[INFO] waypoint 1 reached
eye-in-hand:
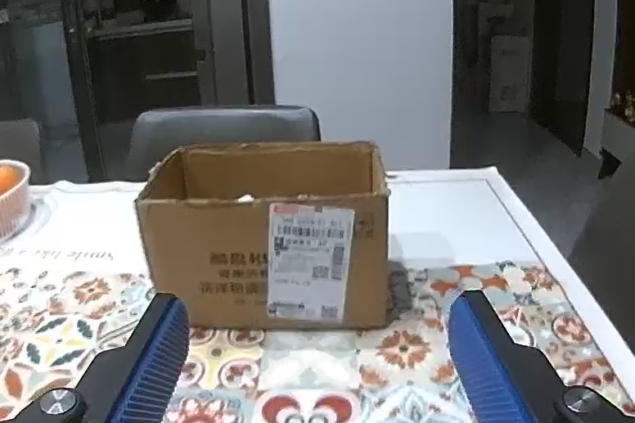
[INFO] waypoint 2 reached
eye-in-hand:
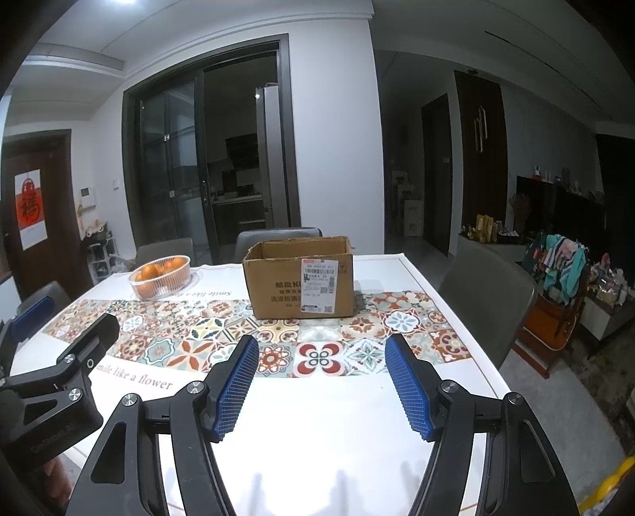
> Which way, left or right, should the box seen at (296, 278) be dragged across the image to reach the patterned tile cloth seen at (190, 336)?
left
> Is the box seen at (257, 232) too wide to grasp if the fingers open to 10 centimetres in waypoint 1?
yes
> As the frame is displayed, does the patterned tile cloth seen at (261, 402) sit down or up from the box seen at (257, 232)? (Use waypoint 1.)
down
